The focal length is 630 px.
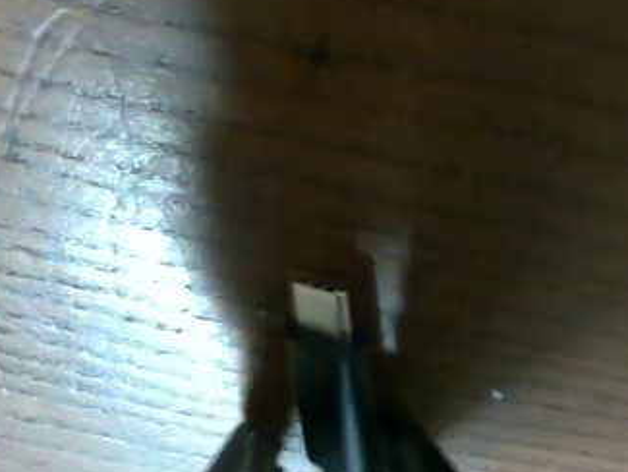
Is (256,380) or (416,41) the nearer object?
(416,41)

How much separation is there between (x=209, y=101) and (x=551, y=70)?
0.038m

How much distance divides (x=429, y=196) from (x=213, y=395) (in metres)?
0.044

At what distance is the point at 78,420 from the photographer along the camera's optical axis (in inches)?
3.83

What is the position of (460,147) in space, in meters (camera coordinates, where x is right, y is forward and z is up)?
(0.017, 0.073, 0.010)

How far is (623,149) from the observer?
7.2 cm

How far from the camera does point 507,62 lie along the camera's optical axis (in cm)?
6.8

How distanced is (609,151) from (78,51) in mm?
61

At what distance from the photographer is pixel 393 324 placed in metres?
0.085

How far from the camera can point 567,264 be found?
0.080 m

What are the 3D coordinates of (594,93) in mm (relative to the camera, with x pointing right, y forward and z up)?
(31, 69, 16)

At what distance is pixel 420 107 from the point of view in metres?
0.071

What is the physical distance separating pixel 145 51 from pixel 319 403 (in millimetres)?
51

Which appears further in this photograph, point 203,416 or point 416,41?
point 203,416

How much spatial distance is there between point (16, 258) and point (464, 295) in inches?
2.35

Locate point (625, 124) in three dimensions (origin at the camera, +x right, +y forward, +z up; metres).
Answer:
(0.035, 0.071, 0.013)

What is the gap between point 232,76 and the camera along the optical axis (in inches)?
2.76

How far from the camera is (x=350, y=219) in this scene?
7.8 cm

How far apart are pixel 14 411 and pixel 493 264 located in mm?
75

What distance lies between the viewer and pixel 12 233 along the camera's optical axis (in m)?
0.081
